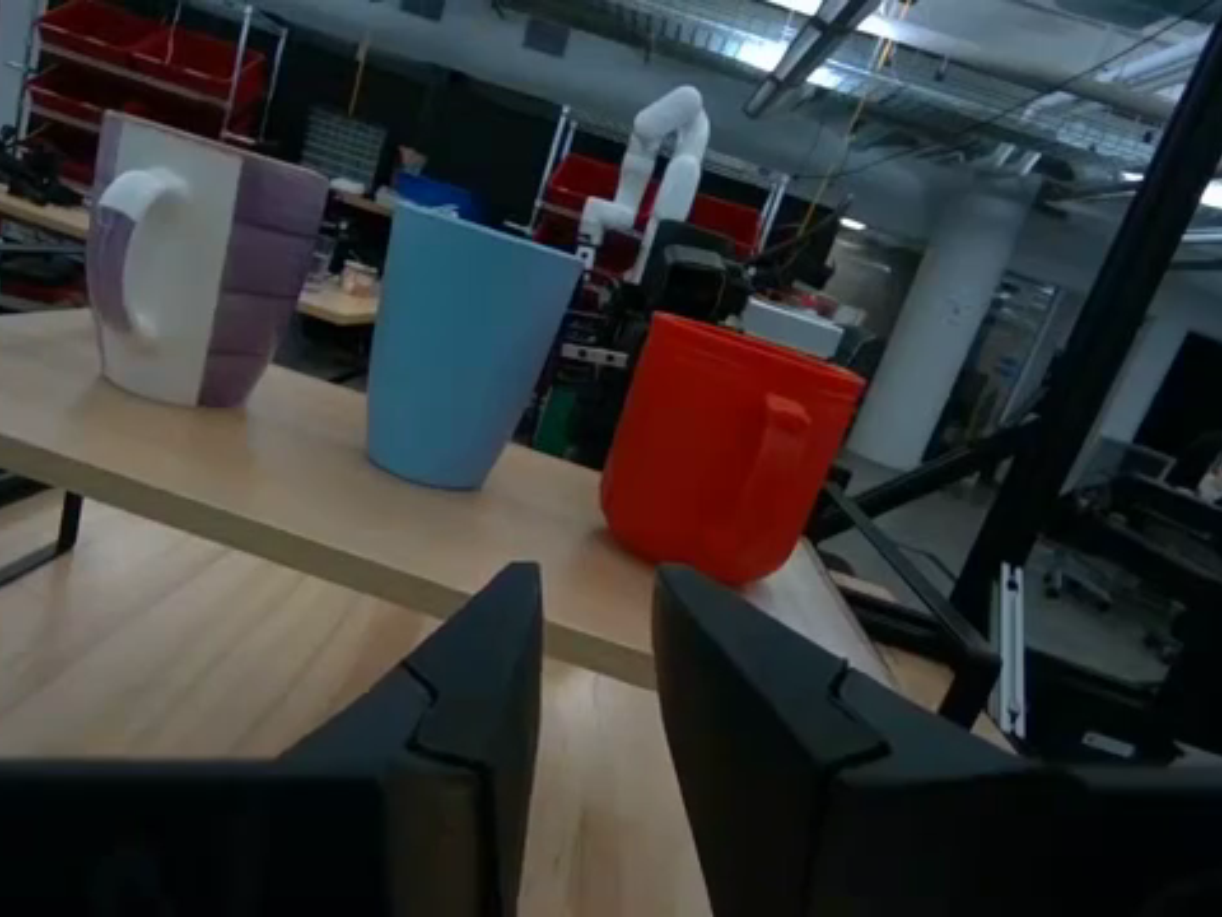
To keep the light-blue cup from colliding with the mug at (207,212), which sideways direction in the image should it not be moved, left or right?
left
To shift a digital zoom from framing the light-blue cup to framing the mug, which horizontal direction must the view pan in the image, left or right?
left
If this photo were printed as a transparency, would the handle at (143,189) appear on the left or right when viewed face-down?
right
